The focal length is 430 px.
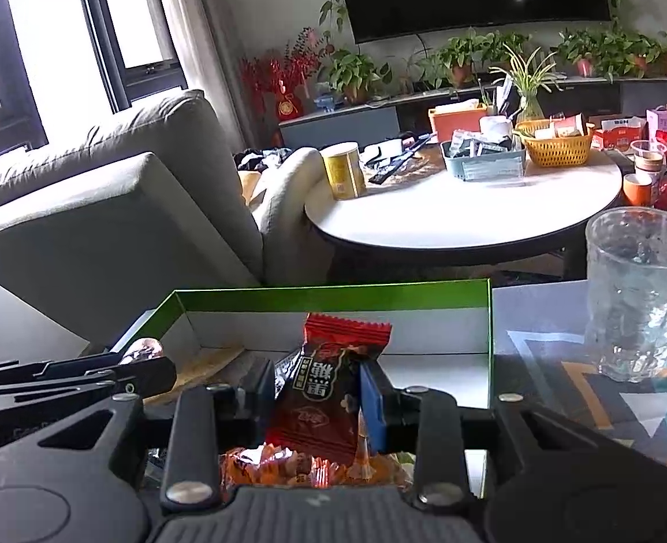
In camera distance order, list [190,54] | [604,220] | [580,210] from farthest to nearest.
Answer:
[190,54] > [580,210] > [604,220]

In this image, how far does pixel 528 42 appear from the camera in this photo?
78.49 inches

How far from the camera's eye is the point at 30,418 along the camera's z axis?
109mm

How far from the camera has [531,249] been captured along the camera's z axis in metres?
0.652

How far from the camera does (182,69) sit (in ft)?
6.939

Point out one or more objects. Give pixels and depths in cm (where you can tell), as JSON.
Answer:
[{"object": "glass mug", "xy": [644, 295]}, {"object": "box", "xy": [335, 299], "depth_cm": 32.8}, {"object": "red-and-black candy packet", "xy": [332, 391], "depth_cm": 12.8}]

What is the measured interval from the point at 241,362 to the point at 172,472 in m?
0.324

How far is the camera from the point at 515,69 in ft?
3.515

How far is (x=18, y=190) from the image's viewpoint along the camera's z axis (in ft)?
2.015

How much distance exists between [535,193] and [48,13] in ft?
6.240

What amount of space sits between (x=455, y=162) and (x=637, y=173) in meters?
0.423

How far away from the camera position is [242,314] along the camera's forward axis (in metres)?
0.366

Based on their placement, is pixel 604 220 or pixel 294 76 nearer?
pixel 604 220

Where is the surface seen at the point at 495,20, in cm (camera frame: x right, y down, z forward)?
(93.8, -142.1, 202.8)

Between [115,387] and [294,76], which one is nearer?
[115,387]

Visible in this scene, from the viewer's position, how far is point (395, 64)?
2289 mm

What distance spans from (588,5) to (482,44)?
2.571ft

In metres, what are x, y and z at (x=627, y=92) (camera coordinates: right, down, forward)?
(1.690, -1.004, 1.873)
